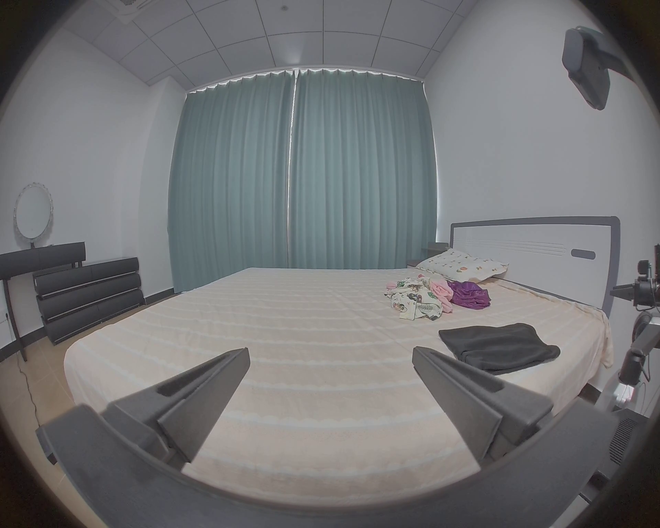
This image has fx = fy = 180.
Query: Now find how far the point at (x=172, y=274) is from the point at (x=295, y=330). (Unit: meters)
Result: 2.417
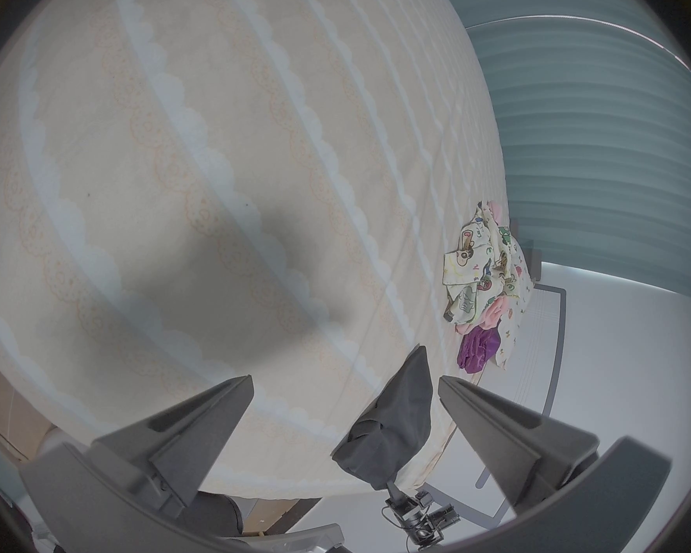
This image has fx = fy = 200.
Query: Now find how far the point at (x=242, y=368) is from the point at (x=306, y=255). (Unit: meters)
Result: 0.087
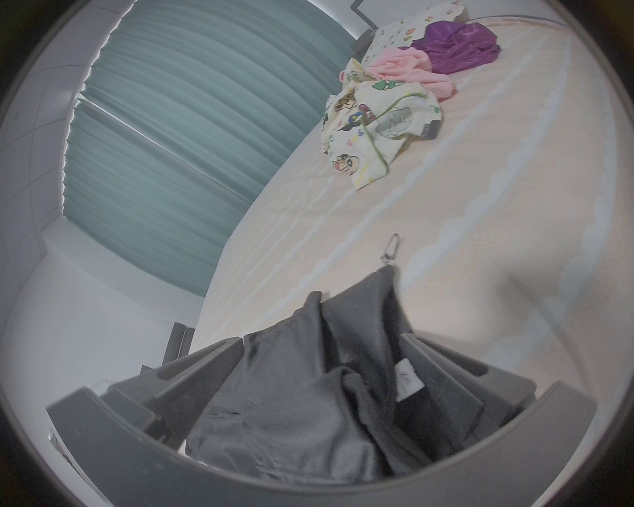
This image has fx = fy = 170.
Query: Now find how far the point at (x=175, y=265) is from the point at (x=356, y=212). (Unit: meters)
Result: 2.375
